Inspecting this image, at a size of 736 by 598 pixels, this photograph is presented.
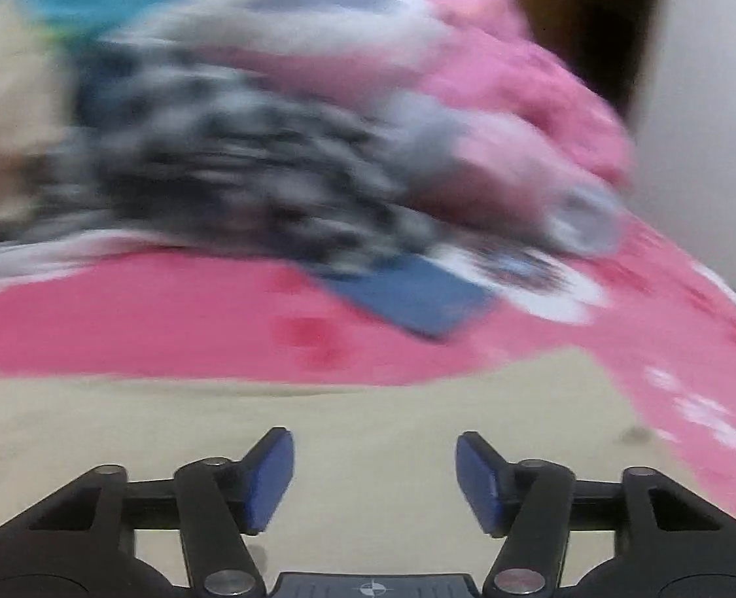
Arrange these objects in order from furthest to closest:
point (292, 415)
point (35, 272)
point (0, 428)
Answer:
point (35, 272) → point (292, 415) → point (0, 428)

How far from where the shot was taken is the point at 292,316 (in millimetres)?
366

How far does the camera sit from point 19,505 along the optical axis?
152 mm

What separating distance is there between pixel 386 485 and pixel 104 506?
165mm

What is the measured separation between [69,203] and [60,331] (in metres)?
0.180

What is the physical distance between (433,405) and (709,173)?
1.507 metres

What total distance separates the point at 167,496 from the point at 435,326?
313 millimetres

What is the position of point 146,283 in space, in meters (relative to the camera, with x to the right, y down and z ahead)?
(-0.179, -0.014, 0.368)

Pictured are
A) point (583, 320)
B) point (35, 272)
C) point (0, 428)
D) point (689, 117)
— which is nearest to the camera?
point (0, 428)

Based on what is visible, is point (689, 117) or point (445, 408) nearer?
point (445, 408)

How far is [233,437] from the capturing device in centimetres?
22.9

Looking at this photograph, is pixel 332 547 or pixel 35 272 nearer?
pixel 332 547

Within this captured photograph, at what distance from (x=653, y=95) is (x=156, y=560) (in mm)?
1797

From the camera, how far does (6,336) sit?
0.275m

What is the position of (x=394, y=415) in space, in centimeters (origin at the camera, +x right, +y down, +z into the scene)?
(1.4, 6.4, 26.4)

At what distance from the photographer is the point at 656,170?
4.663 feet

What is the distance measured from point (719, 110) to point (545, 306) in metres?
1.340

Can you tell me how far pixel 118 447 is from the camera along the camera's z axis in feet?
0.665

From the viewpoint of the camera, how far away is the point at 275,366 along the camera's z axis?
310mm

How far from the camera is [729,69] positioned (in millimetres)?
1103

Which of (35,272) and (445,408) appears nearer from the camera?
(445,408)

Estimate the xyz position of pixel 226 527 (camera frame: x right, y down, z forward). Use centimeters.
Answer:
(-2.4, 3.8, 7.3)

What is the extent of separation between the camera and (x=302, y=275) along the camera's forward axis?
42.2cm
